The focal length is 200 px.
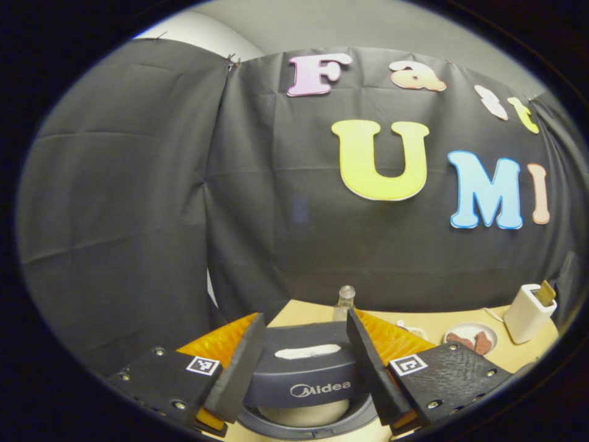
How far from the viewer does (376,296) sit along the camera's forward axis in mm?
606

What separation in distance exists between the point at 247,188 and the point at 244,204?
0.220ft

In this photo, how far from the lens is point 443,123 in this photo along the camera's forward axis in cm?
46.3

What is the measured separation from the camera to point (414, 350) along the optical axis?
0.07 m

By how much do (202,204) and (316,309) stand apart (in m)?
0.67

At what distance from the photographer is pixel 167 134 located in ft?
1.89

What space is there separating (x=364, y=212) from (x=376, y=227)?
0.221 feet

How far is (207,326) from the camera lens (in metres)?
0.72

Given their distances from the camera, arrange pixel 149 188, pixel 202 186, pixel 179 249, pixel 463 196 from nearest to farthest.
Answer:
pixel 463 196
pixel 149 188
pixel 179 249
pixel 202 186

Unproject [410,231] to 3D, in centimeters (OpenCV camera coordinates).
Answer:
(36.9, 3.9, 54.9)

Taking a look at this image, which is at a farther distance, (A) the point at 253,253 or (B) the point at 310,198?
(A) the point at 253,253

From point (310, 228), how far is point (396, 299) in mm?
428

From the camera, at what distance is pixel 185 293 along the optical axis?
66.3 centimetres

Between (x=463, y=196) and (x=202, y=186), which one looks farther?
(x=202, y=186)

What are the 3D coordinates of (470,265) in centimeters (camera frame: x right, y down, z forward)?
(60.9, 17.8, 46.0)

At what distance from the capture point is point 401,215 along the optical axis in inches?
21.85

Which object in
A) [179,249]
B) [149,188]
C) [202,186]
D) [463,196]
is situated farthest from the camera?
[202,186]

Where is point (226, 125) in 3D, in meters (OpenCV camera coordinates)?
(-0.316, -0.487, 0.753)

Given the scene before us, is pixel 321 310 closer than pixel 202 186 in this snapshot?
Yes

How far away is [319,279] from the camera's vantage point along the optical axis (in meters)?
0.68

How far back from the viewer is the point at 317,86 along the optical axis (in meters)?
0.62

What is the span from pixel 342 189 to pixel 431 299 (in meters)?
0.56

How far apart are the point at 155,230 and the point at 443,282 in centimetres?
104.1
